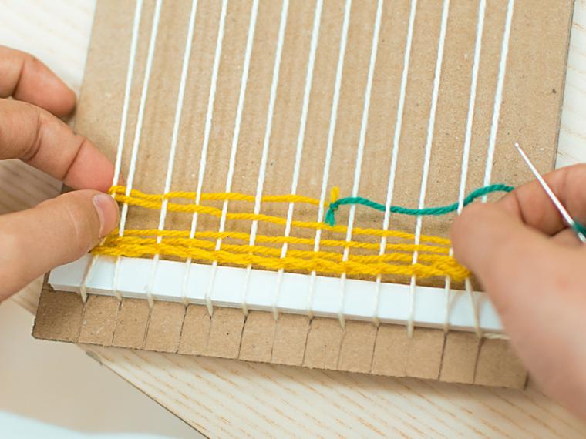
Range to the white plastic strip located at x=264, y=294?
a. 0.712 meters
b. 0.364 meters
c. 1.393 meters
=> b.
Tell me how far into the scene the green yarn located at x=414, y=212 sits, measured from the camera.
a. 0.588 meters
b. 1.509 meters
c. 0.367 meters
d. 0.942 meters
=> c.
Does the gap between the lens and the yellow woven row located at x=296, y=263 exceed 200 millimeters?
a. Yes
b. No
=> a.
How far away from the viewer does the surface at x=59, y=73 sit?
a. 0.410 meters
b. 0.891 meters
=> a.
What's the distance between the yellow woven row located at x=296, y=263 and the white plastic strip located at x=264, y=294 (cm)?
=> 1.5 centimeters
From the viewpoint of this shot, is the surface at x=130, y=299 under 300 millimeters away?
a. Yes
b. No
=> b.
